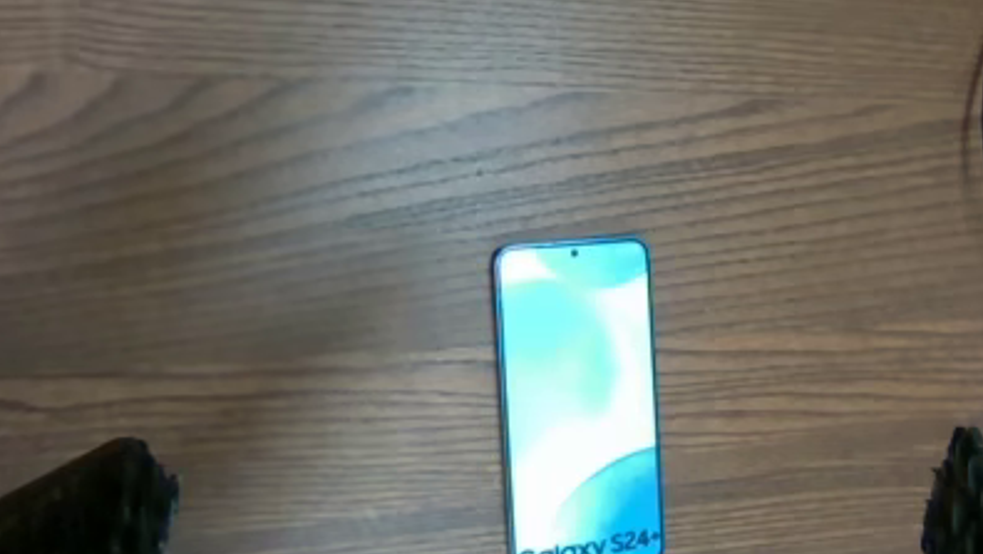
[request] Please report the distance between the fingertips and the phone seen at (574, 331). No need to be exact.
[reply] 28 centimetres.
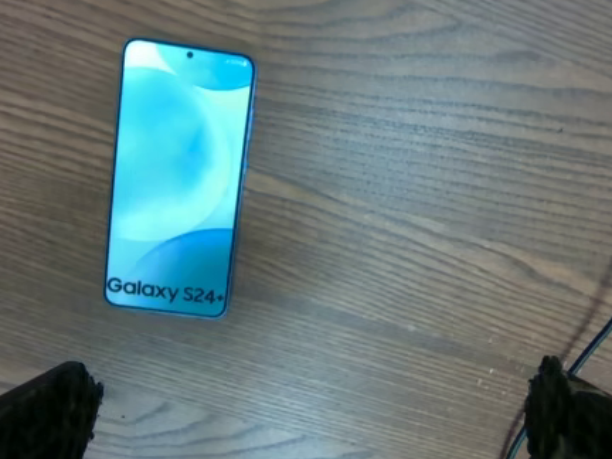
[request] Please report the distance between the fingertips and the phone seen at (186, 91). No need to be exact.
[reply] 21 centimetres.
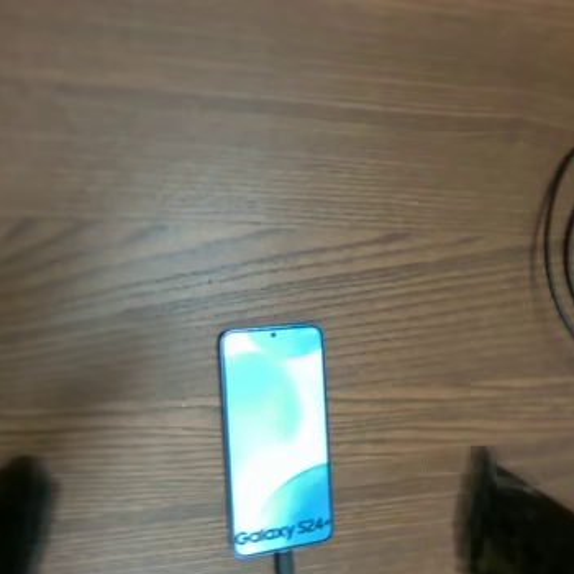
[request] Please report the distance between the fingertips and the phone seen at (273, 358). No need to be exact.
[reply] 28 centimetres.
